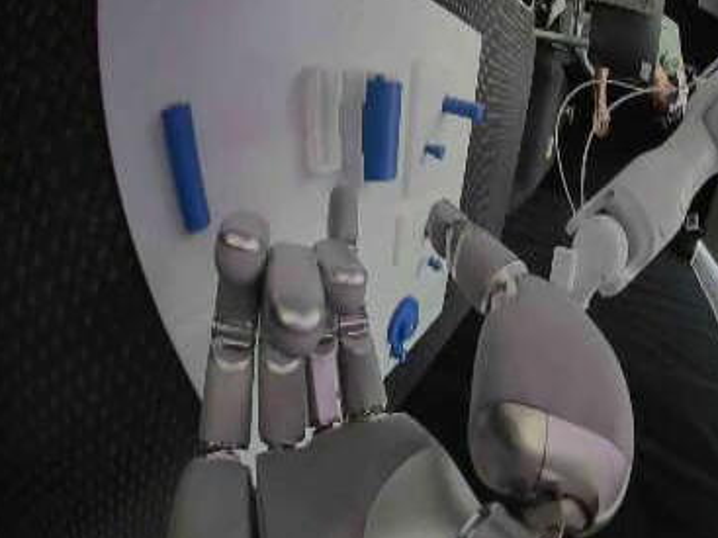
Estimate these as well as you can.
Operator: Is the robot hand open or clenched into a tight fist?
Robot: The hand is open, with its fingers partly extended.
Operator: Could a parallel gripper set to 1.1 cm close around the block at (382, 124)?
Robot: no
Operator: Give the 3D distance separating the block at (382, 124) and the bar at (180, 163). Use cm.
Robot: Just about 13 cm.
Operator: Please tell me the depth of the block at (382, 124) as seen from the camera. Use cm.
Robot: 17 cm, roughly.
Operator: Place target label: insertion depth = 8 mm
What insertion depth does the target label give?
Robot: The label gives an insertion depth of 8 mm.
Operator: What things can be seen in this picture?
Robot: Grey robot hand, white board, blue parts, pale blocks, robot arm, cables
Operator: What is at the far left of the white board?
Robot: A long blue bar
